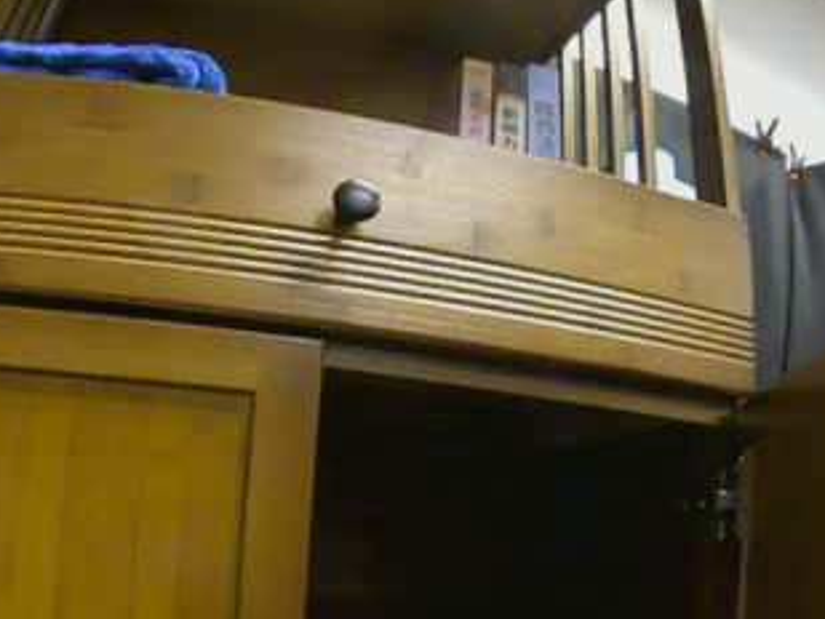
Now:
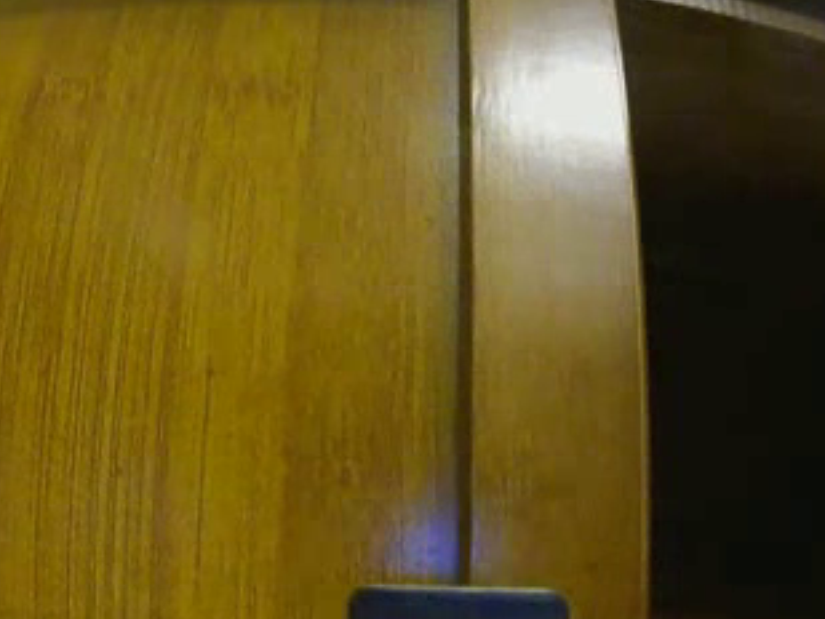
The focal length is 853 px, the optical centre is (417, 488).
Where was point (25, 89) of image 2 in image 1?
[61, 436]
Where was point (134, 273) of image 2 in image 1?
[113, 530]
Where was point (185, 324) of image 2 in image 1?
[132, 553]
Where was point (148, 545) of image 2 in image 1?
out of view
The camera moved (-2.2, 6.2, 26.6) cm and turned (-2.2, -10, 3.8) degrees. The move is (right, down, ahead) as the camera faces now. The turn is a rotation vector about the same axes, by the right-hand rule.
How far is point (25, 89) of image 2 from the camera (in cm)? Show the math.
In image 1: (61, 436)
Lens distortion: too large to triangulate
Estimated depth ≈ 15.0 cm
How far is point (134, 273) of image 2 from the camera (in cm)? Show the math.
In image 1: (113, 530)
Lens distortion: too large to triangulate
Estimated depth ≈ 15.1 cm
